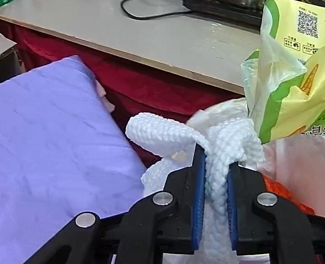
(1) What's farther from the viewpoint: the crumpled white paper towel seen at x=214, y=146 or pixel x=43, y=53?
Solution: Farther: pixel x=43, y=53
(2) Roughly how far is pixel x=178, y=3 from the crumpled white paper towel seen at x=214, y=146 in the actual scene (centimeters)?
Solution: Somewhere around 63.6 centimeters.
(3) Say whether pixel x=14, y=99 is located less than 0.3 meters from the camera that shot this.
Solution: No.
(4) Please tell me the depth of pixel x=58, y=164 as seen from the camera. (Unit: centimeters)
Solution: I'd estimate 35.2 centimeters.
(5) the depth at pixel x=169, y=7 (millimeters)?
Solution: Somewhere near 618 millimeters.
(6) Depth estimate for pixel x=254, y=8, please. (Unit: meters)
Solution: It's about 0.504 meters away.
